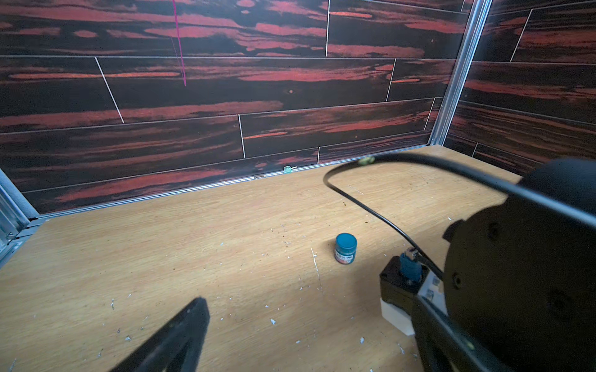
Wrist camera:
How far does point x=361, y=349 lie from the point of view of this shot?
a: 23.1 cm
b: 47.7 cm
c: 98.3 cm
-> a
How far does the camera sit from point x=318, y=356?
a: 46.0 cm
b: 22.6 cm
-> b
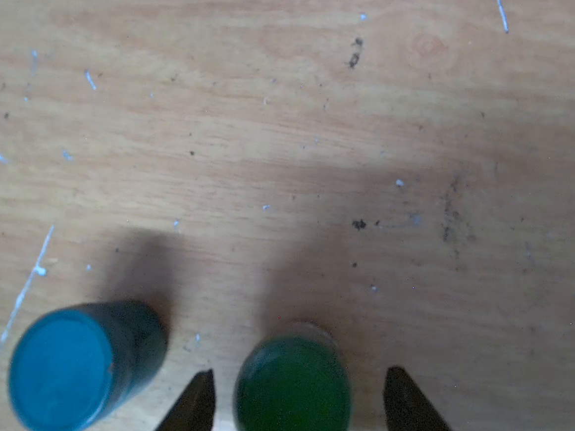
How far does point x=315, y=23 lie from the point of view of this shot?
a: 14.2 cm
b: 25.6 cm
-> a
How far does the camera sit from point x=203, y=378?
a: 9.4 cm
b: 6.3 cm
c: 4.2 cm
-> a
